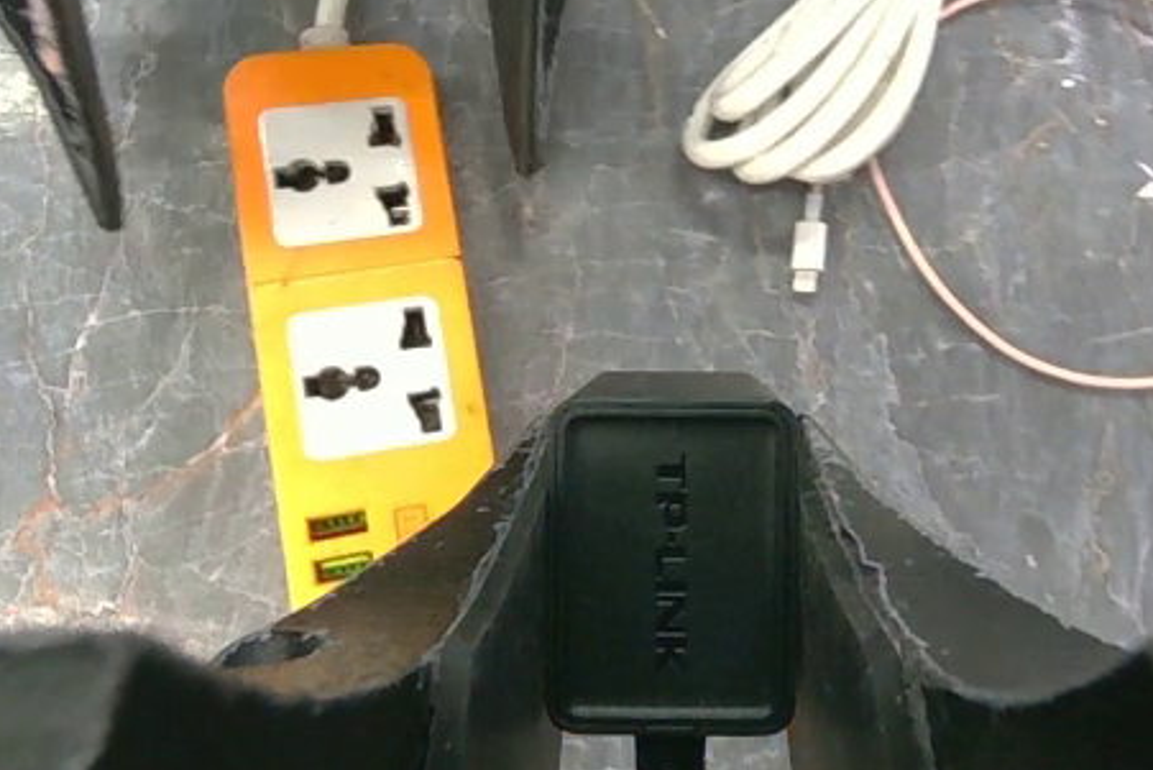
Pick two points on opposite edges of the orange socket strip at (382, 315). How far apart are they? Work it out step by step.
True span ~ 4.8 cm
Opposite edges: (253, 334), (468, 304)
Span in pixels = sqrt((468 - 253)**2 + (334 - 304)**2) = 217 px
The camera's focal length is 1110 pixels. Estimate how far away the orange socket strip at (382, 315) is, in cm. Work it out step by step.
Depth = focal length * true span / span in pixels = 1110 * 4.8 / 217 = 24.6 cm
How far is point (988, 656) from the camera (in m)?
0.072
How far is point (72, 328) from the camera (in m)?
0.269
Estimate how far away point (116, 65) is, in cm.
28.2
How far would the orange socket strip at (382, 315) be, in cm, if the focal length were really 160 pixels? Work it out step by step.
Depth = focal length * true span / span in pixels = 160 * 4.8 / 217 = 3.5 cm
